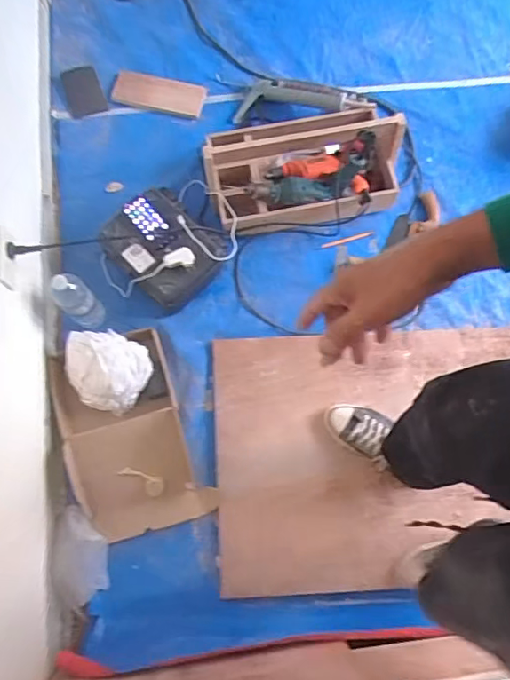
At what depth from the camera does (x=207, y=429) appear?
1265mm

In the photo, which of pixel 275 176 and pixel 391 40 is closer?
pixel 275 176

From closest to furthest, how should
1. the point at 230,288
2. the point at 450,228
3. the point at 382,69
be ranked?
the point at 450,228 → the point at 230,288 → the point at 382,69

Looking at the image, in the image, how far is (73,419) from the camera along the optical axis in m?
1.223

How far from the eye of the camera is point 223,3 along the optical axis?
1569 millimetres

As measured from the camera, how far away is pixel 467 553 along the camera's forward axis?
2.248 ft

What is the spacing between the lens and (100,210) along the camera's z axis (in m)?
1.463

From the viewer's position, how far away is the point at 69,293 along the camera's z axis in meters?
1.170

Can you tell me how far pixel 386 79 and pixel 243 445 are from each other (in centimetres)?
112.7

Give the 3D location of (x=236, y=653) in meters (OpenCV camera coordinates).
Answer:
(-0.036, 0.621, 1.047)

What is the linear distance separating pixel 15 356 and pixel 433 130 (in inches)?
50.74

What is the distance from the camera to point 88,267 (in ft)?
4.365

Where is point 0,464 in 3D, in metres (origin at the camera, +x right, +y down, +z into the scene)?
(-0.545, 0.267, 1.134)

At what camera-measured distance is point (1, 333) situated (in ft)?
4.043

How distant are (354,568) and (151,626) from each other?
1.513ft

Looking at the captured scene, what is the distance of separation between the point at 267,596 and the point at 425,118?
1360mm

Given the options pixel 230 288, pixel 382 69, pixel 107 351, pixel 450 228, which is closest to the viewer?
pixel 450 228

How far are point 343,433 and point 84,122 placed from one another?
3.532ft

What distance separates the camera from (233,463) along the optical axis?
49.12 inches

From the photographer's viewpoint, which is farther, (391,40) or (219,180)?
(391,40)

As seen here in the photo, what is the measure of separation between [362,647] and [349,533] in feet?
0.745

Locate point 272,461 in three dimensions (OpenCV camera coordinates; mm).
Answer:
(41, 287, 1254)

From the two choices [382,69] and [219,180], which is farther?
[382,69]
